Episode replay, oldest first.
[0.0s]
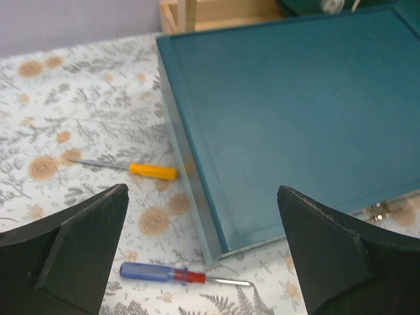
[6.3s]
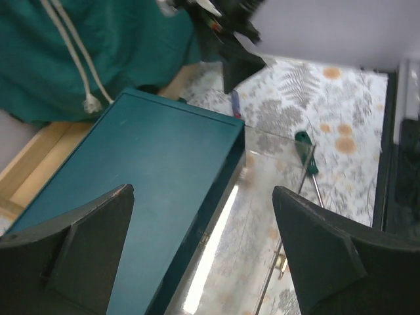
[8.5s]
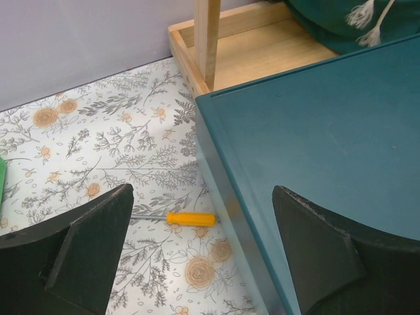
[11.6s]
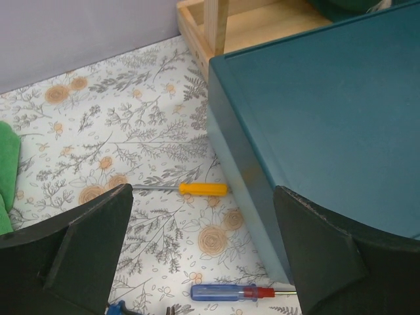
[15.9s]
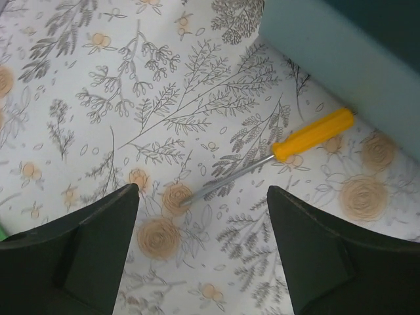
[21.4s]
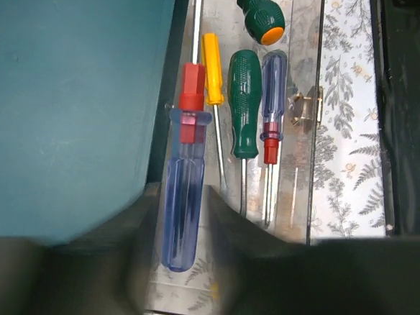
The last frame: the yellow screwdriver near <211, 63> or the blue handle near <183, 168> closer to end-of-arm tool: The blue handle.
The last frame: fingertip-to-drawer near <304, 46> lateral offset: 15.8 cm right.
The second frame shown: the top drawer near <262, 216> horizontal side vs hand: Right.
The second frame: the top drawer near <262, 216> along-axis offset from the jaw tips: 14.0 cm.
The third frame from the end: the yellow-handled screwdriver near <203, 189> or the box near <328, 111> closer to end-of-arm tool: The box.
